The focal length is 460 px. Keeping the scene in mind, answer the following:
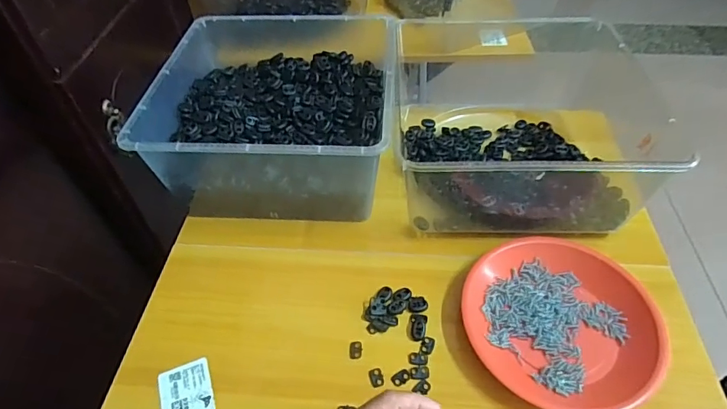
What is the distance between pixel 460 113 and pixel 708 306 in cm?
84.2

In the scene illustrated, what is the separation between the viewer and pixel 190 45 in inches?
25.87

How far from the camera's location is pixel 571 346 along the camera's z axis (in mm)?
467

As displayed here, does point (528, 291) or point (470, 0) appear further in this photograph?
point (470, 0)

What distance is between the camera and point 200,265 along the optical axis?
1.782 feet

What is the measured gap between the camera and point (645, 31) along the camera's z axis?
1856 millimetres

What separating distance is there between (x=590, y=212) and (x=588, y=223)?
0.014 m

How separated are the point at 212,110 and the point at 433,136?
313 mm

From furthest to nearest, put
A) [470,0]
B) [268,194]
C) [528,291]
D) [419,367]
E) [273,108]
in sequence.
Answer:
[470,0] > [273,108] > [268,194] > [528,291] > [419,367]

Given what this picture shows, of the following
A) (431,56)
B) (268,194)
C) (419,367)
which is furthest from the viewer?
(431,56)

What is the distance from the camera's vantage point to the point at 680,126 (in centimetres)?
143.3

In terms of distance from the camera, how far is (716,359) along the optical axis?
103.9 centimetres

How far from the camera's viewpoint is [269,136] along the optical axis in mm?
604

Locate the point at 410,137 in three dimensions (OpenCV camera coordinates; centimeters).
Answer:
(6.9, -9.8, 67.1)

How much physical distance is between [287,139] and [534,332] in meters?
0.373

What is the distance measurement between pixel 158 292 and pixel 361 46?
0.639 m

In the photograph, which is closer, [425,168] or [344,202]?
[425,168]

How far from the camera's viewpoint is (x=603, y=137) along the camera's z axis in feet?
2.252

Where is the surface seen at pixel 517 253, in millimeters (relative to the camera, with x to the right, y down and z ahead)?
(178, 57, 529)

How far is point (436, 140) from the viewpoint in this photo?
668mm

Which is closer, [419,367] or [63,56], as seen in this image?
[419,367]

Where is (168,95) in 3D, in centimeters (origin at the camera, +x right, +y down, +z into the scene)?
(-25.4, -14.2, 59.4)

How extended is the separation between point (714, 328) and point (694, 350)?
2.541 ft
